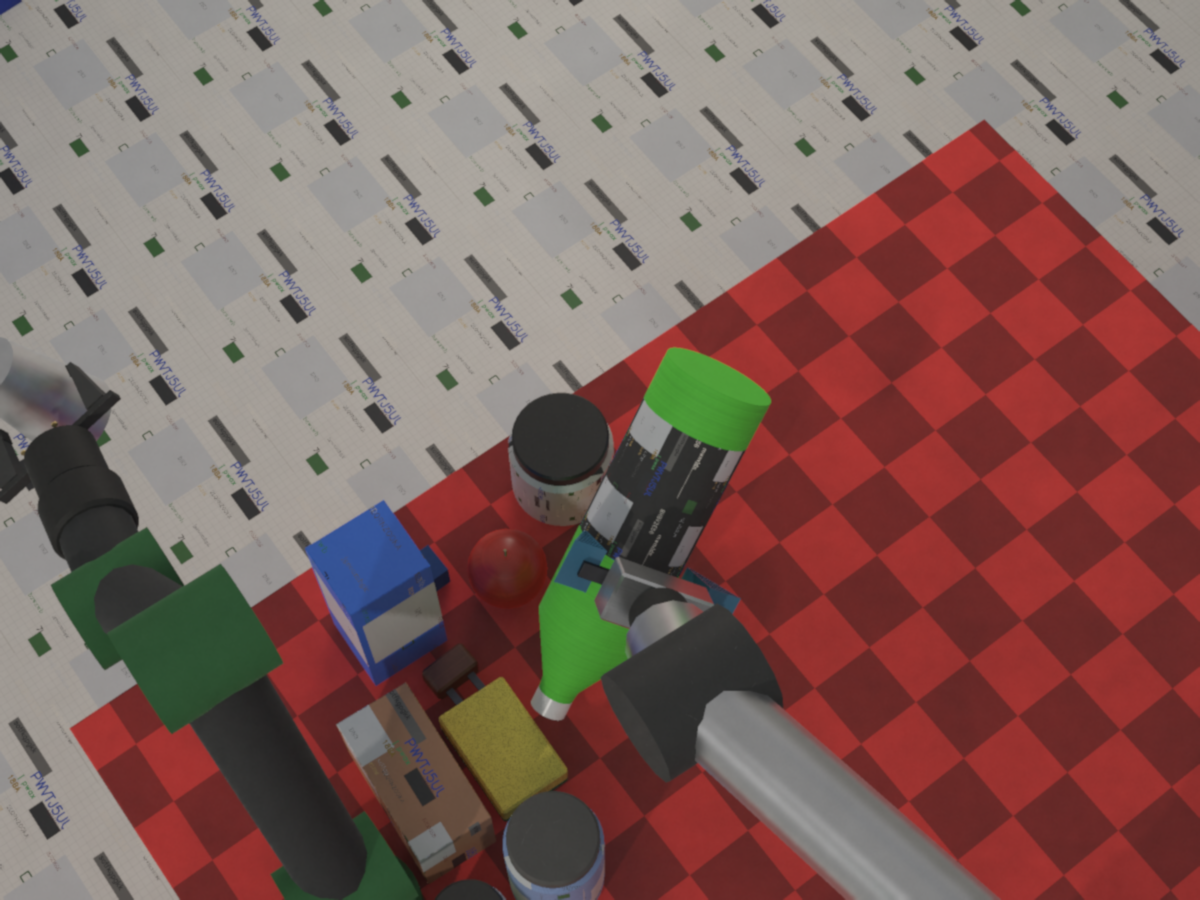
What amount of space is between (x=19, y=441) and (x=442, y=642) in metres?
0.997

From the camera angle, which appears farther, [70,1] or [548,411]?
[70,1]

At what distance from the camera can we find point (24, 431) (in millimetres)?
1477

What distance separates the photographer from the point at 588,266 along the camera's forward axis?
2.409m

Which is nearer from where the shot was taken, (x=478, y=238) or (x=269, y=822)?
(x=269, y=822)

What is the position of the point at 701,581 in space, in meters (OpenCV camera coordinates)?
(0.078, 0.101, 1.393)

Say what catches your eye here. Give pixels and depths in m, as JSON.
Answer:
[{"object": "jar", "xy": [559, 457], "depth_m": 1.496}]

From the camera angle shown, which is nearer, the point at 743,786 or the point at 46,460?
the point at 743,786

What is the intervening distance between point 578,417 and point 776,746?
0.427 meters

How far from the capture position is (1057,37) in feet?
8.424

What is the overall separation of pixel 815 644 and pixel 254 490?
3.183 ft

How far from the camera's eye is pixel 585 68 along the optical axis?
2.546 metres

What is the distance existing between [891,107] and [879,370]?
97.9 cm

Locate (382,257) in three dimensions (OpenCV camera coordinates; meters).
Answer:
(-0.288, -0.255, 2.416)

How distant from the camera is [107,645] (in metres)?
1.309

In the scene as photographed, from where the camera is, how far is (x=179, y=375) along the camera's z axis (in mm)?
2341

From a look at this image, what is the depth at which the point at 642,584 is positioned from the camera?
1.321 meters

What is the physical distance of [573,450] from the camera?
1.499 metres
